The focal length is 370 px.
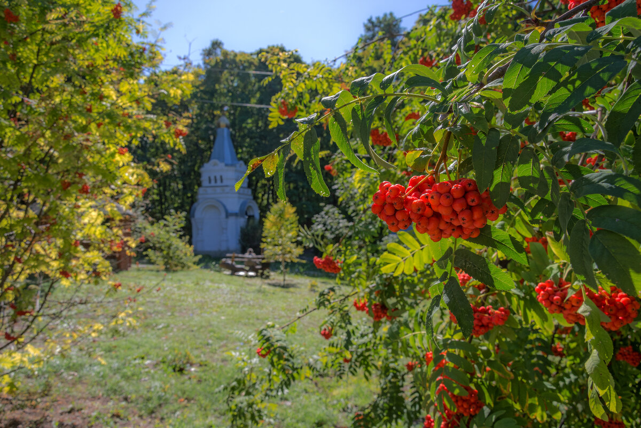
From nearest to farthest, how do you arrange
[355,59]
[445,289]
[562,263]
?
[445,289] → [562,263] → [355,59]

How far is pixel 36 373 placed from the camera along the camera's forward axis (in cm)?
463

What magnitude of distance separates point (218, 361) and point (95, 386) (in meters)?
1.54

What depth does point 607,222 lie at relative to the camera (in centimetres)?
54

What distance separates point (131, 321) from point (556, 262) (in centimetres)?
463

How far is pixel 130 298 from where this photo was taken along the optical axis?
4938 millimetres

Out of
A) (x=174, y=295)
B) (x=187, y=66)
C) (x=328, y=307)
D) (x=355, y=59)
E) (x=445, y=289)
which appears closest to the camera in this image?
(x=445, y=289)

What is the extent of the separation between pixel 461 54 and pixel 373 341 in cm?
229

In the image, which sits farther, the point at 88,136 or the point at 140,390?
the point at 140,390

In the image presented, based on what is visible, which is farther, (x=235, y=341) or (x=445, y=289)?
(x=235, y=341)

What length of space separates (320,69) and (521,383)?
249 cm

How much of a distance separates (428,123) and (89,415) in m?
4.66

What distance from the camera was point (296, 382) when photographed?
16.0ft

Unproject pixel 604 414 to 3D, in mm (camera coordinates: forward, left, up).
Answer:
(1037, -803, -566)

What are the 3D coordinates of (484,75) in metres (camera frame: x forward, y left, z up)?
(0.80, -0.36, 0.30)

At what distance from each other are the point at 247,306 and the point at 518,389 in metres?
7.39

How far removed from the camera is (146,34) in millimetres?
4387

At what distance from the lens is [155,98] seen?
6.19m

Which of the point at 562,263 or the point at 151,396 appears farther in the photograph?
the point at 151,396

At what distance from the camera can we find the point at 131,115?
13.1ft

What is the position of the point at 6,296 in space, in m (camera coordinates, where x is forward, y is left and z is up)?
(3.26, 2.79, -0.73)

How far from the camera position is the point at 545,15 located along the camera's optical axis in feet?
8.16

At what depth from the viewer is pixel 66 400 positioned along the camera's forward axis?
411 centimetres
